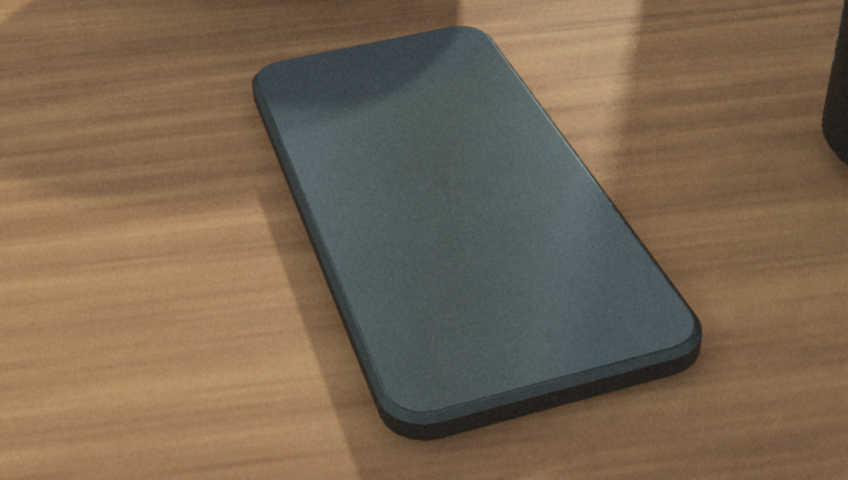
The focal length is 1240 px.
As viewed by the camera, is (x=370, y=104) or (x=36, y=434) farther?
(x=370, y=104)

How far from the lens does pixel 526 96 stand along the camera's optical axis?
34.8 cm

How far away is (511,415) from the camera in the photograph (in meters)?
0.26

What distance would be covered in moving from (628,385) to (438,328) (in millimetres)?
43

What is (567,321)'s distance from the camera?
0.28 meters

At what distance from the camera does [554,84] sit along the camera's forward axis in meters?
0.37

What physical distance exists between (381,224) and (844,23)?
0.13m

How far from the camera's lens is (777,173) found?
328mm

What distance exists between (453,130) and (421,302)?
0.07 meters

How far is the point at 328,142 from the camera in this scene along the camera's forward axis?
1.098 ft

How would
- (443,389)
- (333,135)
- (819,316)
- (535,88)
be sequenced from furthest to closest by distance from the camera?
(535,88) > (333,135) > (819,316) > (443,389)

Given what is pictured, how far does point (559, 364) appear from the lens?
0.871 ft

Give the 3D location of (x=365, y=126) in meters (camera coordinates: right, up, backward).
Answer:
(-0.016, 0.031, -0.340)

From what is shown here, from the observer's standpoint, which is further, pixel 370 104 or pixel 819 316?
pixel 370 104

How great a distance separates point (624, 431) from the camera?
0.26 m

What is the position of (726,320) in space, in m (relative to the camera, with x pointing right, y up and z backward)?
(0.070, -0.019, -0.286)

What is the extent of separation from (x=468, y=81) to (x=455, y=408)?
127 mm

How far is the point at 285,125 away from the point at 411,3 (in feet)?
0.29

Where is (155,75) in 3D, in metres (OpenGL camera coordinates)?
(-0.083, 0.051, -0.382)

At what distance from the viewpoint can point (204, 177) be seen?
0.34 meters

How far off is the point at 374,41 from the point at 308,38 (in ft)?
0.07

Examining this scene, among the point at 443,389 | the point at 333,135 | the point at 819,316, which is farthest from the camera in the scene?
the point at 333,135
